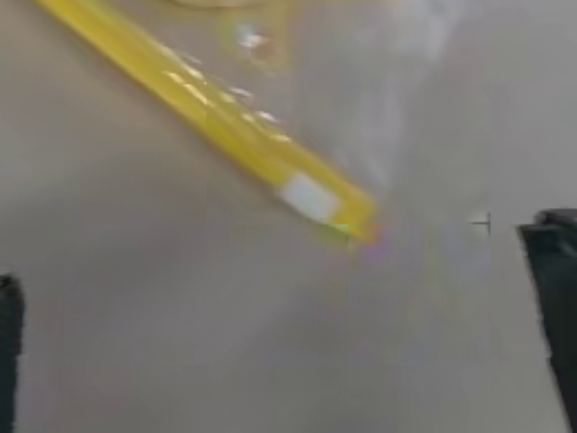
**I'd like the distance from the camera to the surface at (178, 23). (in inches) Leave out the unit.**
7.5

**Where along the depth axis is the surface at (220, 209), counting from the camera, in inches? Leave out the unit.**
6.9

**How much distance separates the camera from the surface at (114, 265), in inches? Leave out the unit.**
6.2

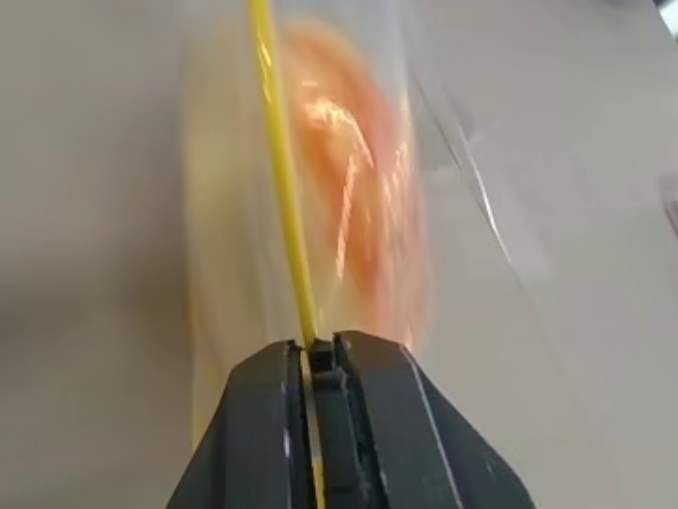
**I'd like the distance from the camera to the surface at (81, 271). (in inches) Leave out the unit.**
6.1

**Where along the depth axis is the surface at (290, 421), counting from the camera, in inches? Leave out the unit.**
3.0

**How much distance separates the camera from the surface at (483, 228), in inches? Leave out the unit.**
11.4

